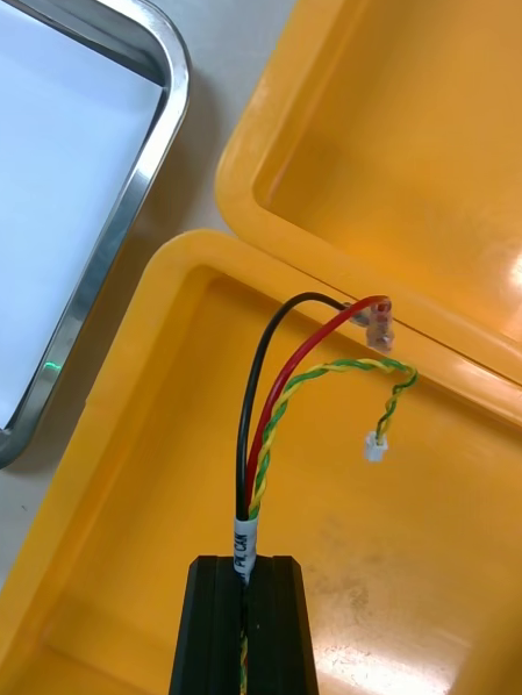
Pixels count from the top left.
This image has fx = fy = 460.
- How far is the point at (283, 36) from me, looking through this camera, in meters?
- 0.177 m
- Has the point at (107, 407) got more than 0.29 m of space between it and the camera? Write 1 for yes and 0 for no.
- 0
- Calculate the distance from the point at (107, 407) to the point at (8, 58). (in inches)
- 7.7 in
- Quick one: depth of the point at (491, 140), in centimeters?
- 24.1 cm
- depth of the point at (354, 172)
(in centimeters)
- 24.4 cm
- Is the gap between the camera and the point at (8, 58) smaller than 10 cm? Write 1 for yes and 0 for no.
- 0
